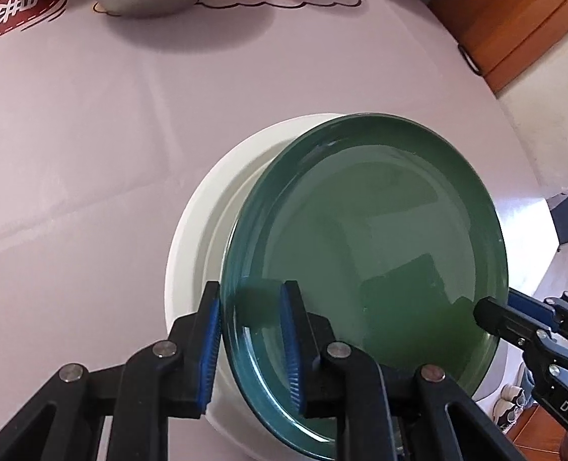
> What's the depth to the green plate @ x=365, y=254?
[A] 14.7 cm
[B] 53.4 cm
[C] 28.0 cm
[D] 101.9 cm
A
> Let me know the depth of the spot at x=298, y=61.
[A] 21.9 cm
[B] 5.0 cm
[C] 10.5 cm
A
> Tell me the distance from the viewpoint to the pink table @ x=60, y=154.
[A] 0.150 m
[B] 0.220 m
A
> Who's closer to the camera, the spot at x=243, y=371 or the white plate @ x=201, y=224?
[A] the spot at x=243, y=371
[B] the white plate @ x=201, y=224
A
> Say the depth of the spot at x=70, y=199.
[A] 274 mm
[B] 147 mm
B
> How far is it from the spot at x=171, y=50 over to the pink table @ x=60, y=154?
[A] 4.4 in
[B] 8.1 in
A
